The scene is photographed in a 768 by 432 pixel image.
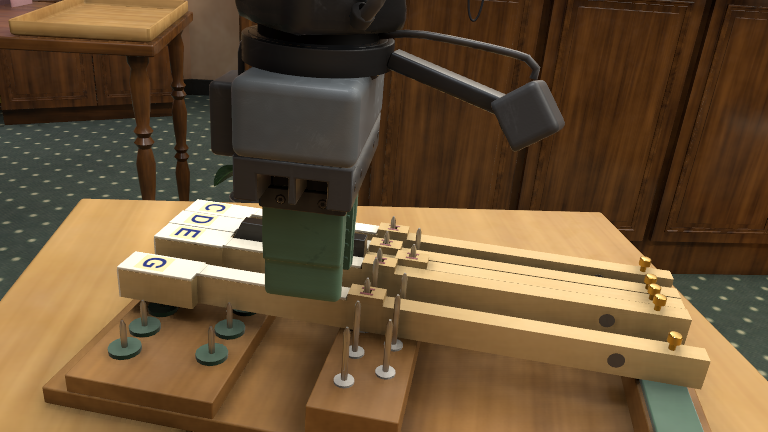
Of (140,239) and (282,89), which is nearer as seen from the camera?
(282,89)

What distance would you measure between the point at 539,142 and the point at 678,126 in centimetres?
47.2

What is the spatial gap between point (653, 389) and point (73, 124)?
3.57 meters

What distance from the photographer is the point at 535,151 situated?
6.882 feet

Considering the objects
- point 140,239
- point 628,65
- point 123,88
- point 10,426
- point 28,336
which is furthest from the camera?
point 123,88

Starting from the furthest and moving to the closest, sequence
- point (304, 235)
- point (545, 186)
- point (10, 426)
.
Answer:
point (545, 186), point (10, 426), point (304, 235)

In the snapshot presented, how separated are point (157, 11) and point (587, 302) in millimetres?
1904

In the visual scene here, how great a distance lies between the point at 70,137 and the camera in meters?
3.23

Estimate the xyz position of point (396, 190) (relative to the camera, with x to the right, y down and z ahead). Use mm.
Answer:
(40, -82, 2098)

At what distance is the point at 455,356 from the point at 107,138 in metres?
3.20

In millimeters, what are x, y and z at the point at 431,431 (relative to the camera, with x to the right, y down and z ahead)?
(26, 120, 364)

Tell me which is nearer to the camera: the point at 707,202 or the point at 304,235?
the point at 304,235

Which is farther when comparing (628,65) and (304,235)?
(628,65)

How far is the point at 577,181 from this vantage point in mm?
2154

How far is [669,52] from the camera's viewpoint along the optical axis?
2004 mm

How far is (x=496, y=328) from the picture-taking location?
38.8cm

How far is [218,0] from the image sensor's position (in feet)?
12.87

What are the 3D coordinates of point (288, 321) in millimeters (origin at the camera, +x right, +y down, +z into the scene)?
(-66, 73, 452)

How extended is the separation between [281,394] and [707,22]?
2044mm

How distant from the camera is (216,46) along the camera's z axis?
4034mm

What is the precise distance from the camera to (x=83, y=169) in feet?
9.40

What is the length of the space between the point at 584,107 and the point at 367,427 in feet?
6.16

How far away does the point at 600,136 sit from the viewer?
6.876ft
